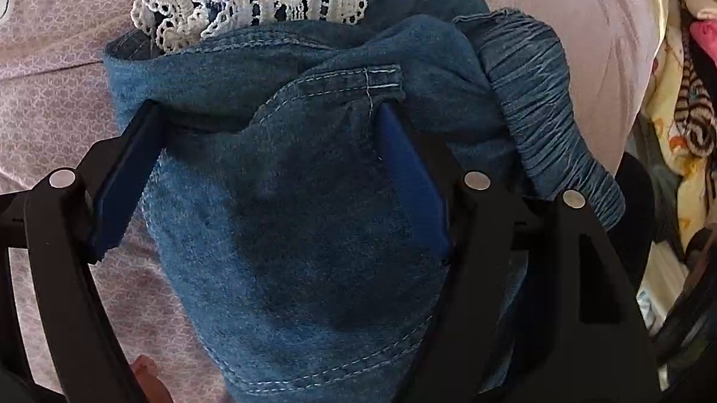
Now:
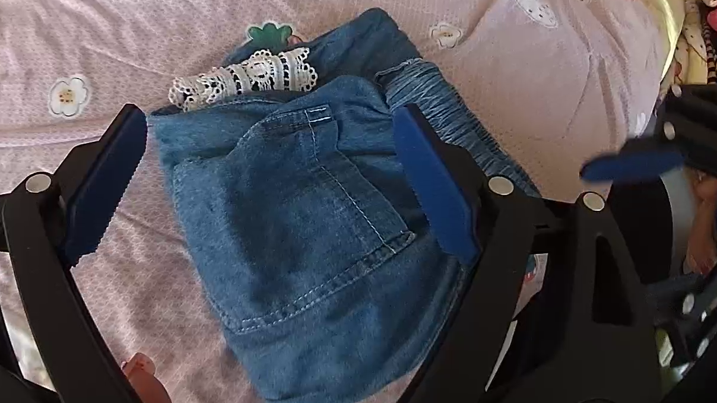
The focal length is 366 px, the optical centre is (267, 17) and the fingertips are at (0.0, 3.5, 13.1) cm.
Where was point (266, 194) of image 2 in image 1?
[301, 201]
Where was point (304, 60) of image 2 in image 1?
out of view
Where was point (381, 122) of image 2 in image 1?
[471, 98]
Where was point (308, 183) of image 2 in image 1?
[367, 183]
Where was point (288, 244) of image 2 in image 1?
[336, 283]
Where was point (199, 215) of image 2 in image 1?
[186, 226]
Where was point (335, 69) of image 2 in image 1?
out of view
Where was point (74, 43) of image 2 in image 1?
out of view
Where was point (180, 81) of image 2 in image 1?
out of view
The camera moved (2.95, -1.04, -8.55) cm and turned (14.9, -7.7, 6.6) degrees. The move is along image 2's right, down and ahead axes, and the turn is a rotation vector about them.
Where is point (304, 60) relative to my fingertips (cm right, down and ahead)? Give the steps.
Same point in image 1: out of view, so can't triangulate
Depth ≈ 22.1 cm
Right of the camera = (x - centre x) · depth / focal length = (304 - 267) · 22.1 / 366 = 2.2 cm
Down from the camera = (y - centre y) · depth / focal length = (60 - 17) · 22.1 / 366 = 2.6 cm
Offset = (right, down, depth) - fingertips = (2.2, 2.6, 22.1) - (0.0, 3.5, 13.1) = (2.2, -0.9, 9.0) cm
Is that point where the fingertips would close? no
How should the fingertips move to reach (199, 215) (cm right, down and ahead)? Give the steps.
Same point in image 1: (186, 226)
Lens distortion: noticeable, but triangulation still works here
With the camera's turn undone = (186, 226) rotated by (-14.9, 7.7, -6.6) degrees = (260, 380)
Disparity in y = 380 - 215 = 165 px
Pixels from centre = 380 - 17 = 363 px
Depth = (focal length · move down - pixels from centre · move ahead) / disparity = (366 · (-1.04) - 363 · (-8.55)) / 165 = (-380.64 - (-3103.65)) / 165 = 2723.01 / 165 = 16.5 cm
Right of the camera ≈ -3.5 cm
Down from the camera ≈ 10.1 cm
Offset = (right, down, depth) - fingertips = (-3.5, 10.1, 16.5) - (0.0, 3.5, 13.1) = (-3.5, 6.6, 3.4) cm
Is that point where the fingertips would close? no
